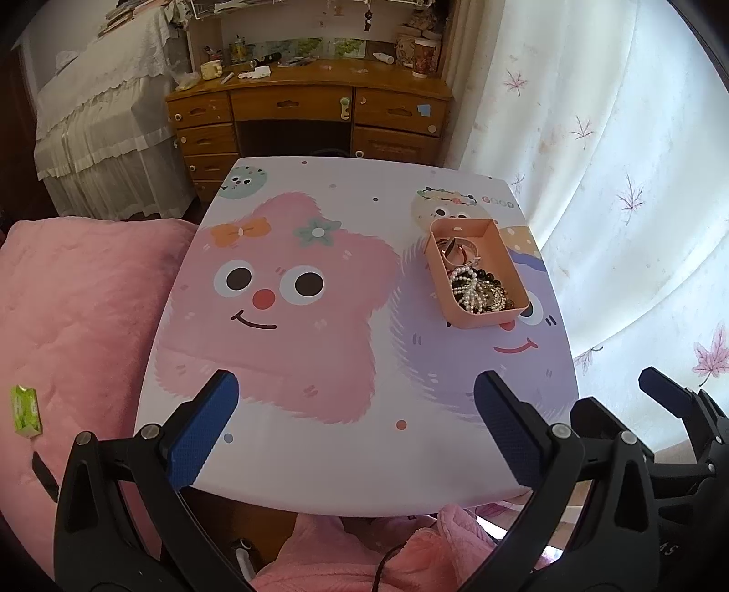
What's the z-distance of the spot at pixel <481, 189> from the camera in centimeters? -> 58.4
How far from the camera would you say the spot at pixel <356, 505> is in centimeters? -> 25.6
How far do you reckon the spot at pixel <197, 123> is from the spot at pixel <185, 390> in centimeters? -> 116.9
